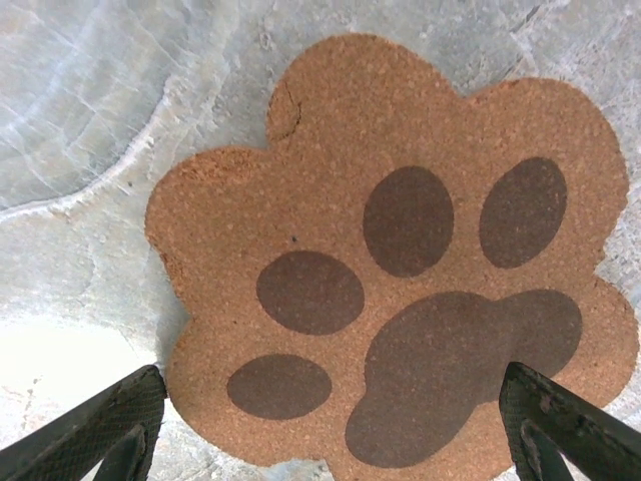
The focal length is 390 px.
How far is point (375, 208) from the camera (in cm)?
8.3
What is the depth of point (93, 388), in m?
0.098
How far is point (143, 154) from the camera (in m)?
0.081
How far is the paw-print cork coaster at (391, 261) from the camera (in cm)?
9.0
